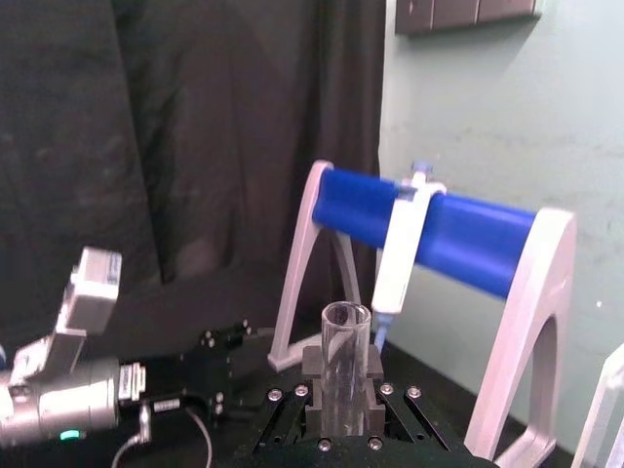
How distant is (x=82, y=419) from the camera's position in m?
0.303

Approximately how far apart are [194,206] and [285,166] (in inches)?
8.12

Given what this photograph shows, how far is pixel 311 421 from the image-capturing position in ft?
0.447

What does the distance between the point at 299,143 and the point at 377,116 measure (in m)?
0.179

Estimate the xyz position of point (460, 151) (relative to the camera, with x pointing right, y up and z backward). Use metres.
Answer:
(0.292, 0.163, -0.748)

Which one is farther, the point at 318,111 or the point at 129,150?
the point at 318,111

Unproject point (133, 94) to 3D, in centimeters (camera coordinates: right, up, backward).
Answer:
(-29.7, 23.4, -63.4)

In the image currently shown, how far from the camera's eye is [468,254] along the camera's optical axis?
322mm

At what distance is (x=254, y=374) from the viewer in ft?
1.723

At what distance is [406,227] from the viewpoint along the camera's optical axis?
33.6 centimetres

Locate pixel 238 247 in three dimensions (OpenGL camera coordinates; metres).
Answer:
(-0.162, -0.028, -0.855)

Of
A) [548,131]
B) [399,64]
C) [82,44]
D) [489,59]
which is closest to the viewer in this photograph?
[82,44]

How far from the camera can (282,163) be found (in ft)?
2.681

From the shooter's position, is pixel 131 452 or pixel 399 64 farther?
pixel 399 64

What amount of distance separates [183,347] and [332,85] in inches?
22.57

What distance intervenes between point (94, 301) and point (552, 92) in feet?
2.257

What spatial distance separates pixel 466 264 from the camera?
0.323m

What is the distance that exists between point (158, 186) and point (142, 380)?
0.453 m

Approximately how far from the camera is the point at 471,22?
63.9 cm

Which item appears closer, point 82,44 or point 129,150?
point 82,44

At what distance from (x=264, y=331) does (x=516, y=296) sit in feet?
0.805

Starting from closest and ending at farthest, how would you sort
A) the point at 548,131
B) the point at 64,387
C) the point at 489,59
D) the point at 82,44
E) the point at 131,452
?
the point at 64,387
the point at 131,452
the point at 82,44
the point at 548,131
the point at 489,59

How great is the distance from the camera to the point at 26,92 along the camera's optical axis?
0.548 m
